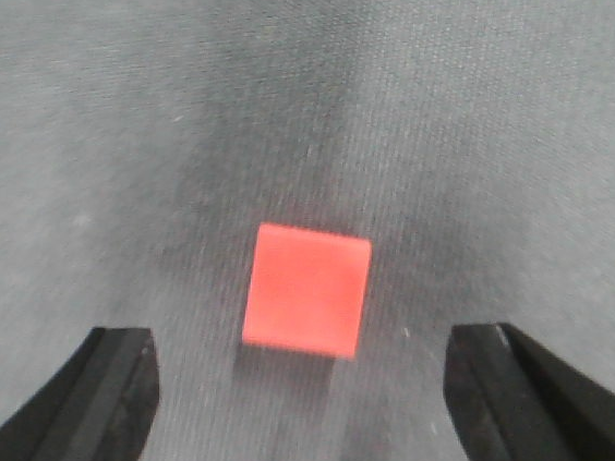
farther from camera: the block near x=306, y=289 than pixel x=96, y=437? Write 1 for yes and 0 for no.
1
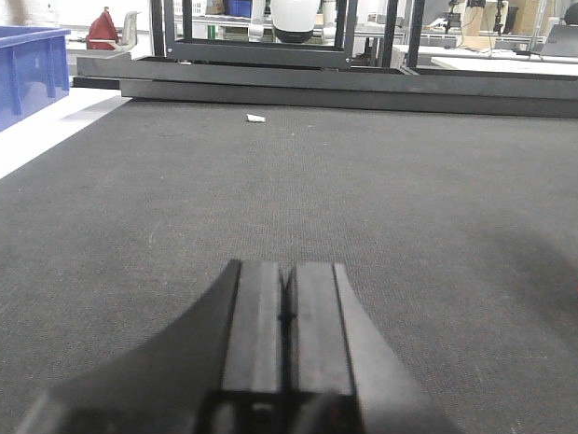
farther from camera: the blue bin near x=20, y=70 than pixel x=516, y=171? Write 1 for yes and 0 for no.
1
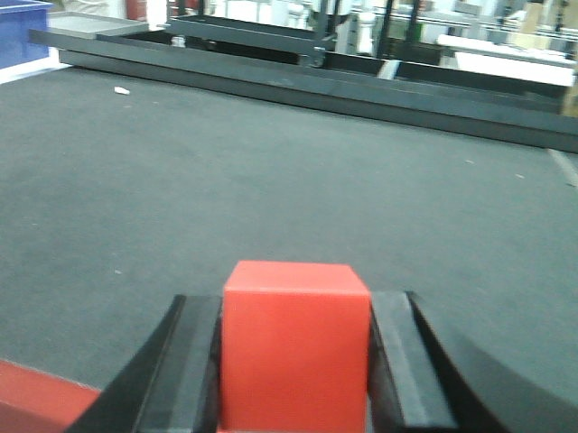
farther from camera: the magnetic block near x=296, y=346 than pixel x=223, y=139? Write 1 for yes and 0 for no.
0
